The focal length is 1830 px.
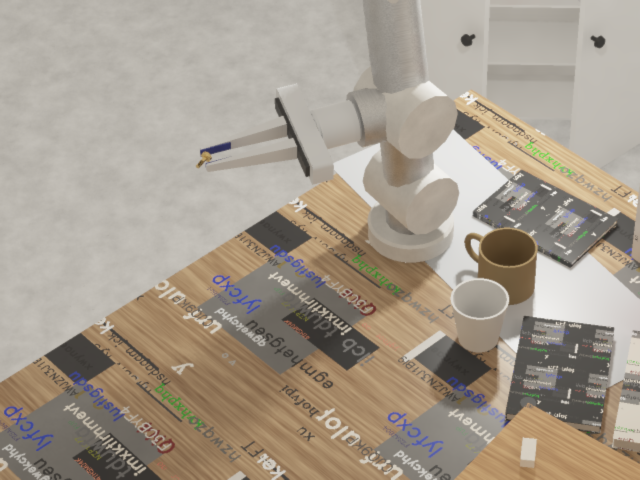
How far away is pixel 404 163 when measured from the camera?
8.611ft

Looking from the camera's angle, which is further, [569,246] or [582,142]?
[582,142]

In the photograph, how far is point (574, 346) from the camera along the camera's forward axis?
8.451 ft

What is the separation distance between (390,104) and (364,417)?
433mm

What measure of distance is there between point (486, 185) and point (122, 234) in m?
1.40

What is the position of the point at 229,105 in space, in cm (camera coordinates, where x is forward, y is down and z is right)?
(438.3, -32.2, -21.7)

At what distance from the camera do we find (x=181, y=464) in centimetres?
246.3

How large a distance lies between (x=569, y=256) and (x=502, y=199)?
0.16 meters

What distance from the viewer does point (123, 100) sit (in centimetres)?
441.1

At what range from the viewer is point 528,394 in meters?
2.51

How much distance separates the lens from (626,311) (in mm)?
2644

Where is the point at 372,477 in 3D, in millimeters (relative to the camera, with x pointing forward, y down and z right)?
(2435, 316, 70)

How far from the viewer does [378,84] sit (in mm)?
2441

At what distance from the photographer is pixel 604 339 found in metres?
2.58

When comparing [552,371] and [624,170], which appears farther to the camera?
[624,170]

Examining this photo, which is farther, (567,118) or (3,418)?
(567,118)

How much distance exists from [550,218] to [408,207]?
259 millimetres
